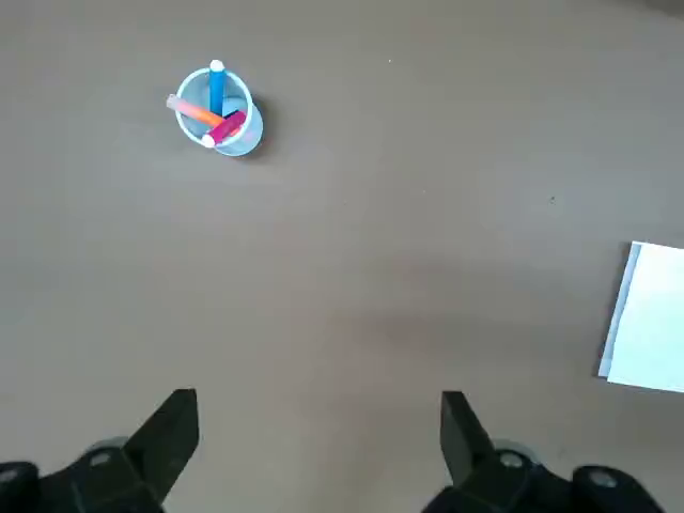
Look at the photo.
### From where this photo was taken, how far away is the spot at [196, 56], in centimeters?
56.8 cm

### From where this photo was taken, how far away is the spot at [576, 242], in centimeters?
60.6 cm

### From where this photo was taken, how far away is the spot at [646, 107], in centimeters?
58.3 cm

### From where this photo was taken, how far away is the spot at [336, 496], in centimeters?
65.1 cm

### From where this photo was taken, how far away is the spot at [114, 118], in centimeters?
57.8 cm

